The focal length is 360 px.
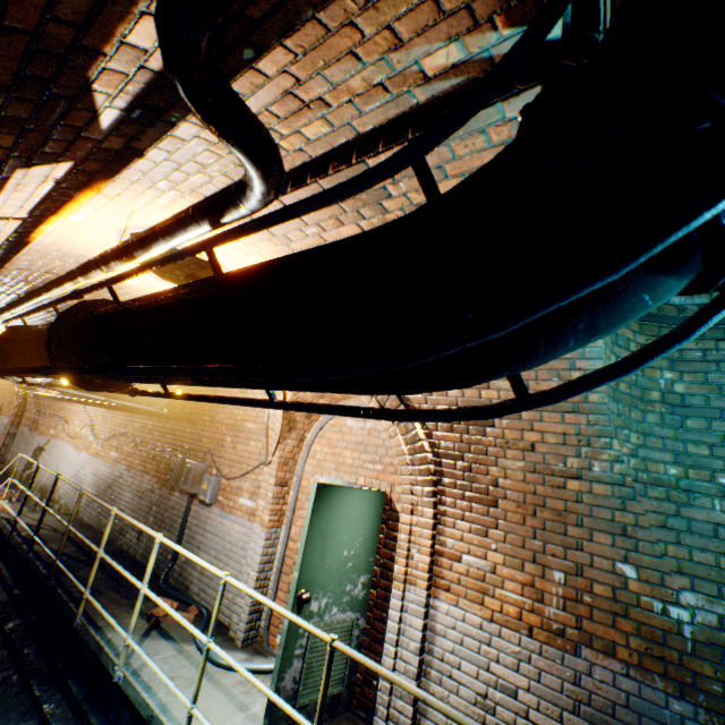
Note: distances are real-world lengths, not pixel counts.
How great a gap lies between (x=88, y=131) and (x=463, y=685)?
455 centimetres

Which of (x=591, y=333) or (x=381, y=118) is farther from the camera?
(x=381, y=118)

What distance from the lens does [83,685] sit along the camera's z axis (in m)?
4.25

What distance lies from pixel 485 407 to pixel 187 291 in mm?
1164

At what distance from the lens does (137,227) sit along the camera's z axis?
2848 mm

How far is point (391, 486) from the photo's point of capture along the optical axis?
4160 millimetres

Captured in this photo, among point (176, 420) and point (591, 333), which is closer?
point (591, 333)

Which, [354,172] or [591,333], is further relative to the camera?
[354,172]

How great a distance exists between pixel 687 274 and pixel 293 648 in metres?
3.95

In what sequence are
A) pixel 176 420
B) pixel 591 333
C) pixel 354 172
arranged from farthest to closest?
pixel 176 420 > pixel 354 172 > pixel 591 333

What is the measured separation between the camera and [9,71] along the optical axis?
1136 mm

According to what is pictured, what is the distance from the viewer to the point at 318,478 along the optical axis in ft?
16.0

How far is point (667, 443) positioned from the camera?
108 inches

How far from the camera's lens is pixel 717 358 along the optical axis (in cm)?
280

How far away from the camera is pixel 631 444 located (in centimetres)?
274

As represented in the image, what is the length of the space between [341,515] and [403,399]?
4.45 ft

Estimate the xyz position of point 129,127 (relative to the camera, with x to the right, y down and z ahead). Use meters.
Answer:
(-1.03, -1.04, 1.60)

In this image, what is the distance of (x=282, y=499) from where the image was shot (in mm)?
4922

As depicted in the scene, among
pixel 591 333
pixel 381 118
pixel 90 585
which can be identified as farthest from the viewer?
pixel 90 585

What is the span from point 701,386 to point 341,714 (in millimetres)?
4381

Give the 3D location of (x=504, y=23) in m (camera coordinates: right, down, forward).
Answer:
(0.46, -1.10, 1.17)

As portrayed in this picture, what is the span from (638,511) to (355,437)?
9.66 feet

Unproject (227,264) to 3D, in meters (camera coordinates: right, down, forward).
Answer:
(-1.13, -0.82, 3.03)
